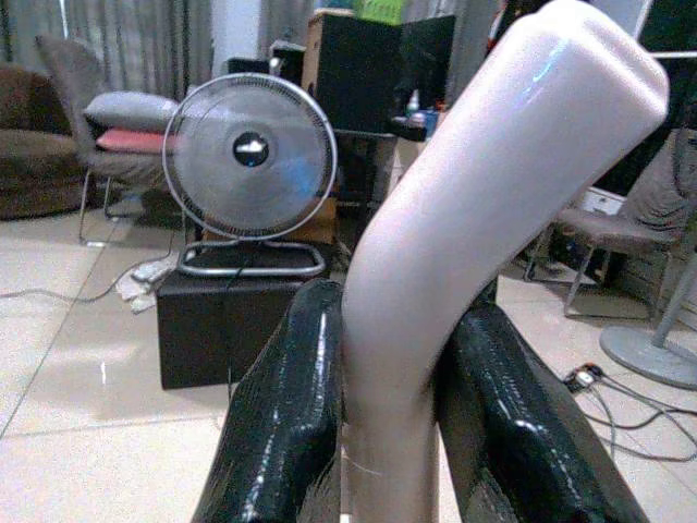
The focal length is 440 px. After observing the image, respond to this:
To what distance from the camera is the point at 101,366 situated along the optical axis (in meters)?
1.130

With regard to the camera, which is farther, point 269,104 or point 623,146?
point 269,104

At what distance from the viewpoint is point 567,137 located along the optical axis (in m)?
0.063

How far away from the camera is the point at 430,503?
0.319ft

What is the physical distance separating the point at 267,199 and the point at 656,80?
104.9 centimetres

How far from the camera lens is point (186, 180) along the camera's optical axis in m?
1.052

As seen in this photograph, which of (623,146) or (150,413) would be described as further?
(150,413)

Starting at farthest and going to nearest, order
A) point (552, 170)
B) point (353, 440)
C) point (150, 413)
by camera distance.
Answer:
point (150, 413)
point (353, 440)
point (552, 170)

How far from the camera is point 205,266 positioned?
3.535 feet

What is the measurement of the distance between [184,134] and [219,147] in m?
0.089

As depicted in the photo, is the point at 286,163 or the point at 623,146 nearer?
the point at 623,146

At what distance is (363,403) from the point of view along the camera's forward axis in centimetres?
8.1

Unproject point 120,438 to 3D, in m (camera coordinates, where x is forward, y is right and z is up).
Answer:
(0.948, -0.496, -0.390)

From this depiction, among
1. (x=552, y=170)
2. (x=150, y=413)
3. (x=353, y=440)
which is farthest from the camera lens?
(x=150, y=413)

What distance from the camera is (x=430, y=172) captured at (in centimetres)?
7.0

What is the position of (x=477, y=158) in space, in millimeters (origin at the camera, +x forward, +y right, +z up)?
(66, 19, 15)

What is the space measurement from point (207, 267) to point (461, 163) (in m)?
1.070

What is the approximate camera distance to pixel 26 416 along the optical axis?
96.8 centimetres

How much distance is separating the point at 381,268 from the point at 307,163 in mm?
1055

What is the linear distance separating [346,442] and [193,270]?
1.037m

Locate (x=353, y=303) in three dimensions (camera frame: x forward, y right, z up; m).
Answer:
(0.076, 0.001, -0.008)

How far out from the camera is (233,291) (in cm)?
104.3
